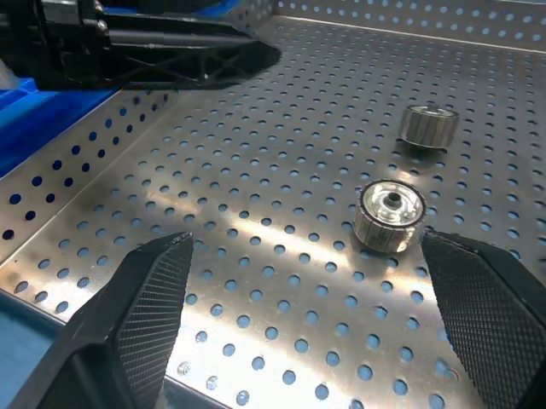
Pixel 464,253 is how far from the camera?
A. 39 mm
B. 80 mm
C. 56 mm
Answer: B. 80 mm
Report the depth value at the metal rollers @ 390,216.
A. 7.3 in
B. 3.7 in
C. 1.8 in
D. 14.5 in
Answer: A. 7.3 in
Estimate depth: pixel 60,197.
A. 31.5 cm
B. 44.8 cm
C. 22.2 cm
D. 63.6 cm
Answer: C. 22.2 cm
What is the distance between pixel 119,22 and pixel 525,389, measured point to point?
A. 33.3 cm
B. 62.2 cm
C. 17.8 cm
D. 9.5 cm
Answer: C. 17.8 cm
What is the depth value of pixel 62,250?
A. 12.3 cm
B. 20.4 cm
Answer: B. 20.4 cm
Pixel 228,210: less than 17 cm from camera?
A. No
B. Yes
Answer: A. No
